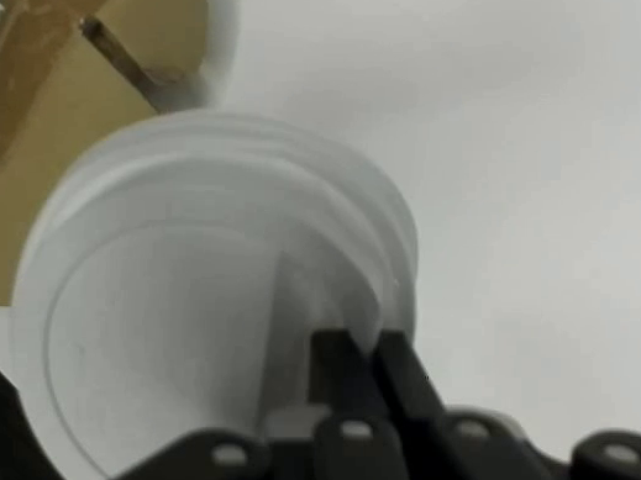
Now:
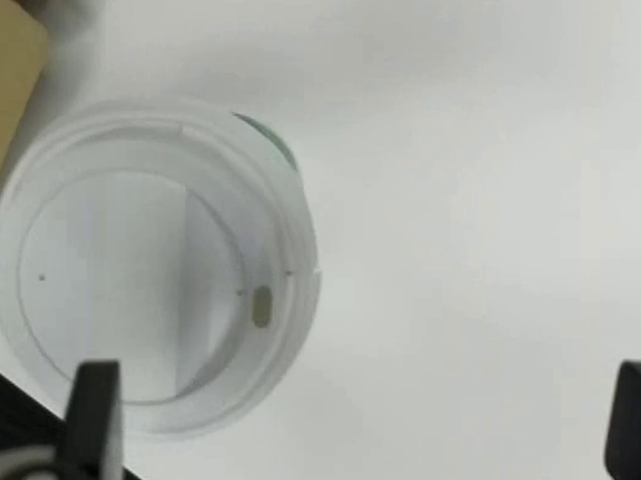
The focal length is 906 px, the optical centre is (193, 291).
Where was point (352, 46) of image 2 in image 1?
[473, 170]
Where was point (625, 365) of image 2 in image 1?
moved
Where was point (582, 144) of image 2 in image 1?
out of view
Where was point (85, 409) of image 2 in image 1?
on the gripper
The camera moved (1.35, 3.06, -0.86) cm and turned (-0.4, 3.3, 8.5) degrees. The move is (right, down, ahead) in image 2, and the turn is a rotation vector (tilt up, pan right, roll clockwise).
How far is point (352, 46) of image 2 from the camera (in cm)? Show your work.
In image 1: (473, 170)
Lens distortion: small
With the camera's turn undone = (473, 170) rotated by (0.4, -3.3, -8.5) degrees = (396, 130)
Disparity in y = 130 − 46 = 84 px
Pixels from centre = 130 − 291 = -161 px
Depth = (focal length × move down − pixels from centre × move ahead) / disparity = (906 × 3.06 − (-161) × (-0.86)) / 84 = (2772.36 − 138.46) / 84 = 2633.9 / 84 = 31.4 cm
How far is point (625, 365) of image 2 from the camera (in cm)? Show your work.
In image 1: it moved, so can't triangulate
Estimated depth ≈ 15.4 cm
